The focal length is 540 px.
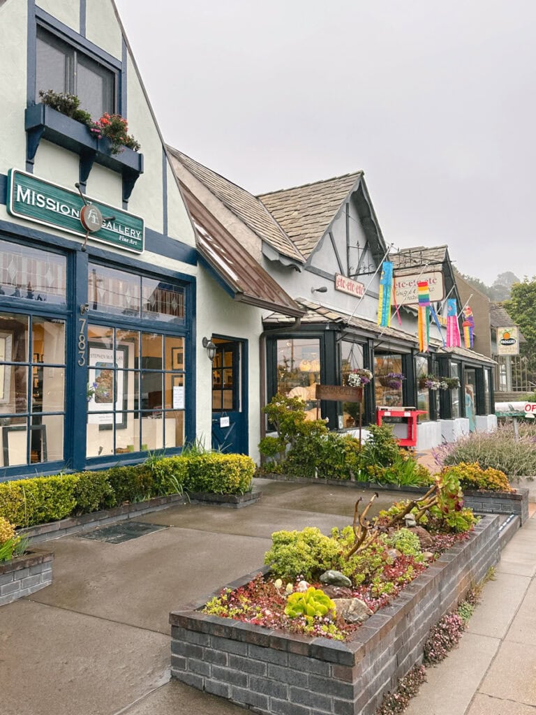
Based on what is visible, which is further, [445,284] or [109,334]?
[445,284]

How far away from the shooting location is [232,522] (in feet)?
23.4

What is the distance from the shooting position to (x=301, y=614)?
3195mm

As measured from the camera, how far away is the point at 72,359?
7273 mm

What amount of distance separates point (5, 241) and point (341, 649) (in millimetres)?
5988

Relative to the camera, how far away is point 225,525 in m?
6.98

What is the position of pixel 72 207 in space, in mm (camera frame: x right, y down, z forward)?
(-2628, -2010, 7250)

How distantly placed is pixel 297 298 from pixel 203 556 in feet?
28.0

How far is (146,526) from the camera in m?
6.92

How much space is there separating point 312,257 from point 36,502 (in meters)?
9.79

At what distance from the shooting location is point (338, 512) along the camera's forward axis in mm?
7781

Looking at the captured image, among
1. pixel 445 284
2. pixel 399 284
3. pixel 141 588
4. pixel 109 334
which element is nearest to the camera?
pixel 141 588

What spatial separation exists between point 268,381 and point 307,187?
25.5 ft

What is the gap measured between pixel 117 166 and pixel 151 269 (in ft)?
5.23

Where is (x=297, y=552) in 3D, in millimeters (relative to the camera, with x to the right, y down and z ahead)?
(219, 1440, 3986)

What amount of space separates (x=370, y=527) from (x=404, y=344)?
11729 millimetres

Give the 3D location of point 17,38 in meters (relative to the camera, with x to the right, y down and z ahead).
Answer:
(-3.08, -3.91, 6.62)

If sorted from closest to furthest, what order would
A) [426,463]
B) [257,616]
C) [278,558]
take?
[257,616]
[278,558]
[426,463]

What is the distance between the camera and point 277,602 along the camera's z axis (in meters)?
3.49

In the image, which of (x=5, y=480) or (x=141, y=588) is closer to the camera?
(x=141, y=588)

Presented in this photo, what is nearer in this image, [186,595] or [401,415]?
[186,595]

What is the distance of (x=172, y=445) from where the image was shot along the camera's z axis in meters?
9.10

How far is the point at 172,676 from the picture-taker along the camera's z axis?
3268mm
